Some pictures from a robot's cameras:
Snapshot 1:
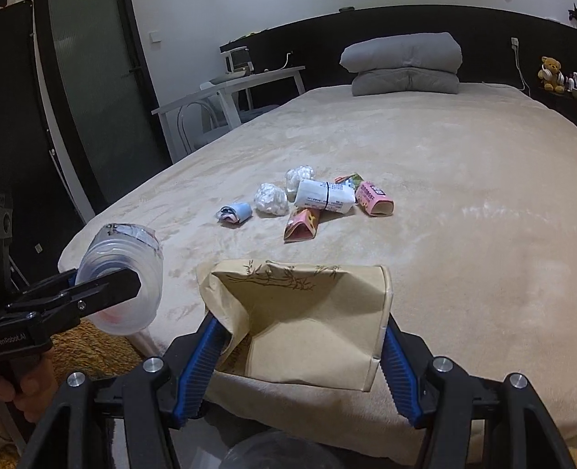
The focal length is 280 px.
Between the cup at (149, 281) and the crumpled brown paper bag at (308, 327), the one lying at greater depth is the cup.
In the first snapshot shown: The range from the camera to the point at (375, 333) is 9.6 cm.
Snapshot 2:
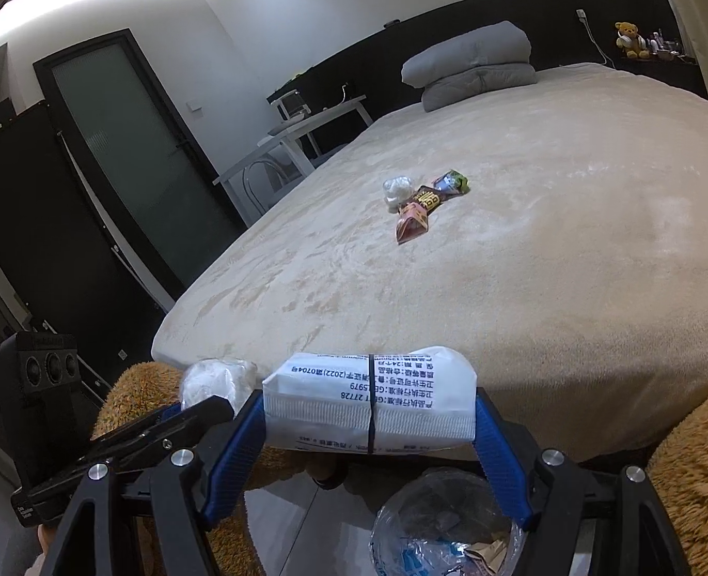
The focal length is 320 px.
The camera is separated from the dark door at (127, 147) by 122.4 cm.
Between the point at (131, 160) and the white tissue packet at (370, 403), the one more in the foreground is the white tissue packet at (370, 403).
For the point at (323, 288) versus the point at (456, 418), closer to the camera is the point at (456, 418).
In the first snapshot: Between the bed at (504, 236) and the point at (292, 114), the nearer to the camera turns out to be the bed at (504, 236).
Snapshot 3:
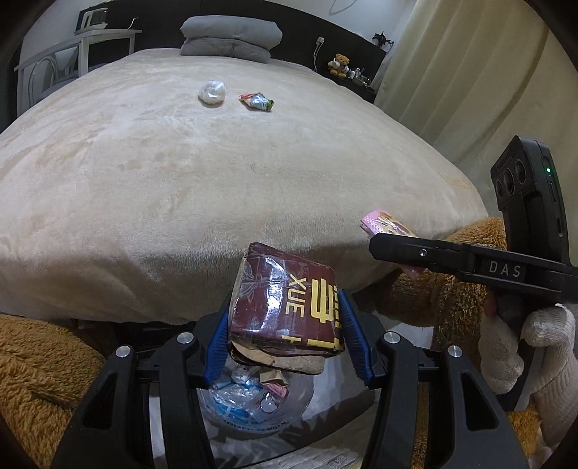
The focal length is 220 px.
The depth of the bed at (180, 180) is 19.1 cm.
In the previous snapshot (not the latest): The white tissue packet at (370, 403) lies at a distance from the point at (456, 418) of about 3.0 cm.
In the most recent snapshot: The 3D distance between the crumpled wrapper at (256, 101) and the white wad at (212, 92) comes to 8.3 cm.
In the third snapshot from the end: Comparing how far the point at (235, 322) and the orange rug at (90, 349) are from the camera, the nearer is the point at (235, 322).
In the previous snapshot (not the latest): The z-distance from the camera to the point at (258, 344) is 39.3 cm.
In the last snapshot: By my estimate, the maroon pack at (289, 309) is 9.8 cm from the camera.
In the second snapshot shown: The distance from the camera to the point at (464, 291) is 26.8 cm.
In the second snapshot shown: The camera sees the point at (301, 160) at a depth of 133.1 cm.
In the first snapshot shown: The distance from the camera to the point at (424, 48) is 110.3 cm.
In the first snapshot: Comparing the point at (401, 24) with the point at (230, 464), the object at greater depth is the point at (401, 24).
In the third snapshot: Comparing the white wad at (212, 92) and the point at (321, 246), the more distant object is the white wad at (212, 92).
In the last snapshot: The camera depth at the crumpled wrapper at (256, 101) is 34.8 cm.
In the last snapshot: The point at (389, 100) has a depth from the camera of 163.4 cm.
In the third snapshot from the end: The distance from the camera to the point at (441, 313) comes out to 21.4 cm.
